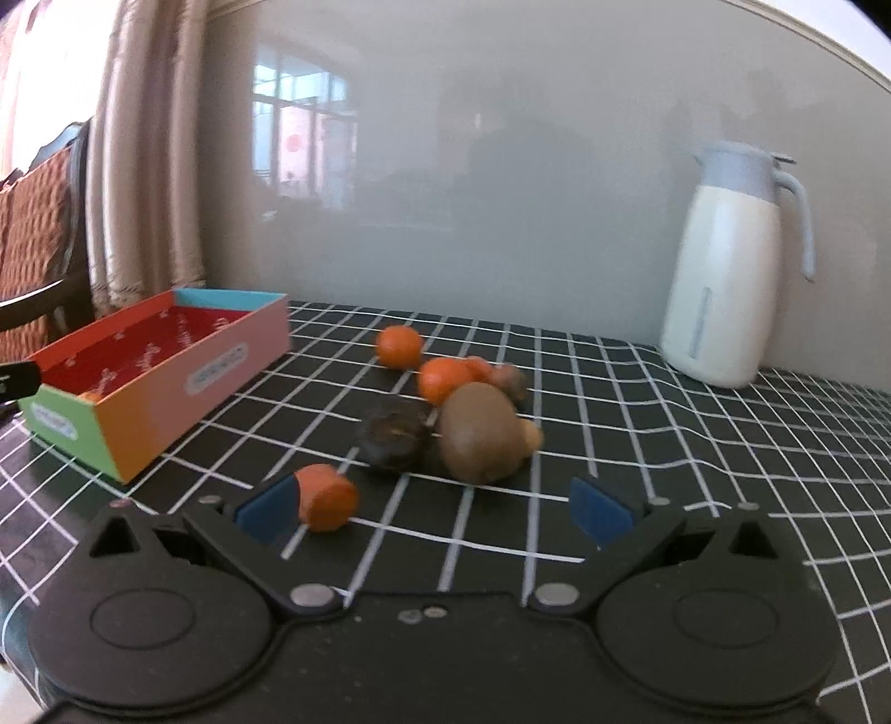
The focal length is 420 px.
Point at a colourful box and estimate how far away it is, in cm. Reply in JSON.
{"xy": [112, 398], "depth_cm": 17.8}
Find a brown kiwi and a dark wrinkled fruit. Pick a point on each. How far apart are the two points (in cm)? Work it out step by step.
Brown kiwi: at (484, 446), depth ~ 21.5 cm
Dark wrinkled fruit: at (394, 433), depth ~ 23.8 cm
Difference in the image plane ~ 5.0 cm
Depth difference = 23.8 - 21.5 = 2.3 cm
Total distance = sqrt(difference in the image plane**2 + depth difference**2) = sqrt(5.0**2 + 2.3**2) = 5.5 cm
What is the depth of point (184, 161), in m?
0.48
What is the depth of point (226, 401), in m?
0.30
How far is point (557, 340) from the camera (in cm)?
46.7
